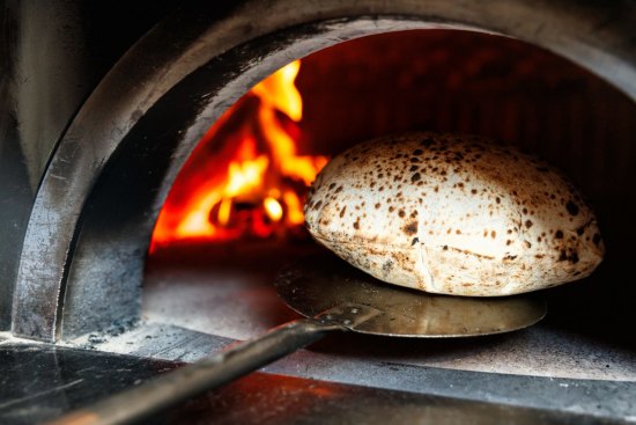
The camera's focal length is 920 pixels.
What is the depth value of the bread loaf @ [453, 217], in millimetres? ~687 millimetres
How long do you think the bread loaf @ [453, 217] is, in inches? ~8.9 inches
